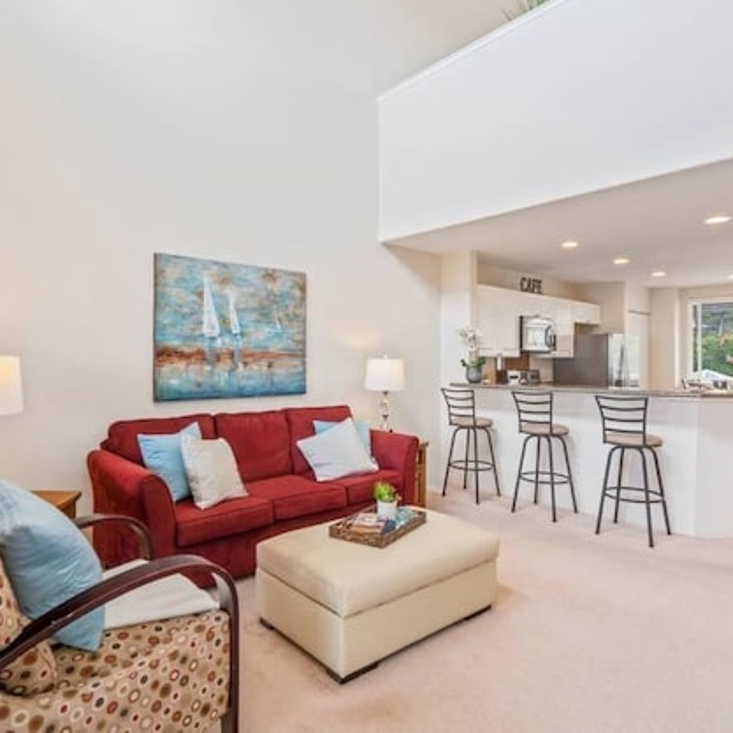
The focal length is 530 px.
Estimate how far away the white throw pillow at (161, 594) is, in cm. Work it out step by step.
Endpoints: (104, 624), (219, 603)
True size ≈ 38.8 cm
Apparent size = sqrt((219 - 104)^2 + (624 - 603)^2) = 117 px
Distance from the camera = focal length * true size / apparent size = 530 * 38.8 / 117 = 175.8 cm
